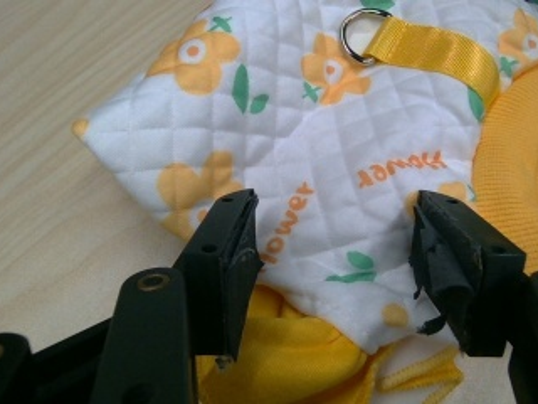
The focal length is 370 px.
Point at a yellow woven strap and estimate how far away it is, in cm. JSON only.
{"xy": [429, 46], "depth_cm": 12.0}
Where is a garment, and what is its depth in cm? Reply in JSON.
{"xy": [320, 143], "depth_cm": 11.2}
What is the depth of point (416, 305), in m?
0.088
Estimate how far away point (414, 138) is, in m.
0.103
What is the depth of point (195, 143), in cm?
10.0
